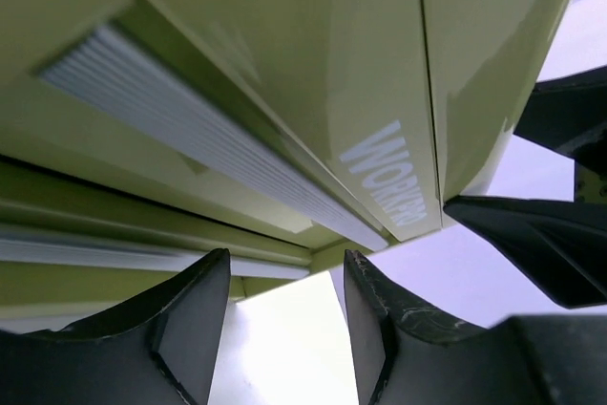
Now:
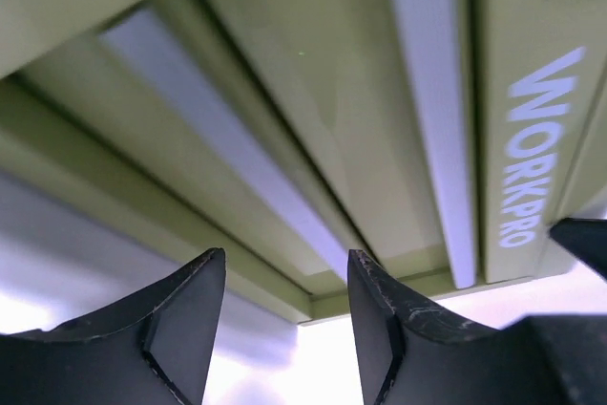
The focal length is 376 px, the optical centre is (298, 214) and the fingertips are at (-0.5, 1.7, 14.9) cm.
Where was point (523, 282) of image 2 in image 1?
[433, 233]
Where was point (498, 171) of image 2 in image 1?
[365, 196]
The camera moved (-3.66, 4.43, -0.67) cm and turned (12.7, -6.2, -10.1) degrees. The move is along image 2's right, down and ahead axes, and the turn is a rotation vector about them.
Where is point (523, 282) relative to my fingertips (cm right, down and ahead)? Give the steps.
In image 1: (433, 233)
Lens distortion: small
Corrected for the turn = (433, 233) rotated by (-12.7, 6.2, 10.1) degrees = (475, 352)
Shift in y = 352 - 282 = 70 px
Pixels from centre = 352 - 214 = 138 px
Depth = (focal length * move down - pixels from centre * move ahead) / shift = (376 * 4.43 - 138 * (-0.67)) / 70 = (1665.68 - (-92.46)) / 70 = 1758.14 / 70 = 25.1 cm
Right of the camera ≈ 15.2 cm
Down from the camera ≈ 4.6 cm
From the fingertips = (right, down, depth) - fingertips = (15.2, 4.6, 25.1) - (-0.5, 1.7, 14.9) = (15.7, 2.9, 10.2) cm
Would closing now pinch that exact spot? no
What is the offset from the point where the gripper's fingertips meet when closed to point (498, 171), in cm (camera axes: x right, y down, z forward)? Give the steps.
In image 1: (365, 196)
Lens distortion: small
Corrected for the turn = (365, 196) rotated by (-12.7, 6.2, 10.1) degrees = (404, 297)
Shift in y = 297 - 171 = 126 px
Pixels from centre = 297 - 214 = 83 px
Depth = (focal length * move down - pixels from centre * move ahead) / shift = (376 * 4.43 - 83 * (-0.67)) / 126 = (1665.68 - (-55.61)) / 126 = 1721.29 / 126 = 13.7 cm
Right of the camera = (x - centre x) * depth / focal length = (498 - 298) * 13.7 / 376 = 7.3 cm
Down from the camera = (y - centre y) * depth / focal length = (171 - 214) * 13.7 / 376 = -1.6 cm
From the fingertips = (right, down, depth) - fingertips = (7.3, -1.6, 13.7) - (-0.5, 1.7, 14.9) = (7.8, -3.3, -1.2) cm
Would closing now pinch that exact spot? no
